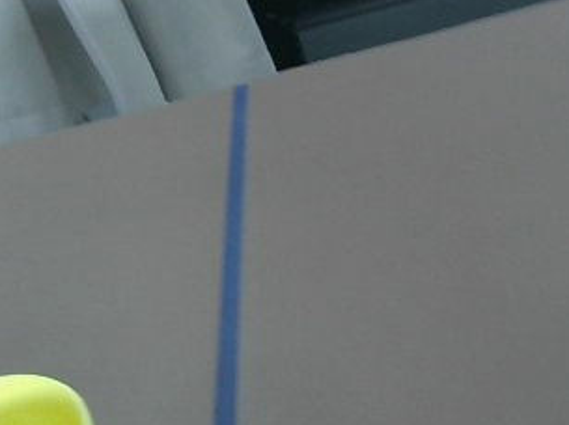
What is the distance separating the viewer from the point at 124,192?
528 mm

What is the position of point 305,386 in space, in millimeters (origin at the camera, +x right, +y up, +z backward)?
(9, -73, -359)

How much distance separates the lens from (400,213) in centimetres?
43.4

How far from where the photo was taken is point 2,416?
28.2 centimetres

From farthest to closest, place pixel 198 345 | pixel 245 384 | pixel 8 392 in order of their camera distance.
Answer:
1. pixel 198 345
2. pixel 245 384
3. pixel 8 392

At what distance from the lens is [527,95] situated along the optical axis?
19.19 inches

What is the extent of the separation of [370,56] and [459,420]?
1.034ft

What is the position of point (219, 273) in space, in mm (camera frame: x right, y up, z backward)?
(-33, -31, -439)

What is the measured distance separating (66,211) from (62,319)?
103 millimetres

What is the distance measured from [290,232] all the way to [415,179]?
71 mm

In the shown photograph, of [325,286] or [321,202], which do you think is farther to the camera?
[321,202]

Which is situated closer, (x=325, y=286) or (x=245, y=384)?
(x=245, y=384)

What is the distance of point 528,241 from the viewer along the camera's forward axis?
390mm

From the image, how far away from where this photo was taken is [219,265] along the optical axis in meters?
0.443

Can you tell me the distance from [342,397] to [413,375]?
1.18 inches

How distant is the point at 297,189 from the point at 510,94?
0.133 m

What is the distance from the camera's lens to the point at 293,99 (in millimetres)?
561

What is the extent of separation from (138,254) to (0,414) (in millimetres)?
195

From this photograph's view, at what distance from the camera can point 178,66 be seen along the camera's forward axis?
1.127 meters

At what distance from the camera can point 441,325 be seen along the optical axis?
363 mm

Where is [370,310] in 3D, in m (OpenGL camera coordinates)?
(0.038, -0.044, -0.383)

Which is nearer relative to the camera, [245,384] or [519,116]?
[245,384]

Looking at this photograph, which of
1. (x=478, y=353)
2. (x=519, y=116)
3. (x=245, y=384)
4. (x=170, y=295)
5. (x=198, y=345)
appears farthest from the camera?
(x=519, y=116)
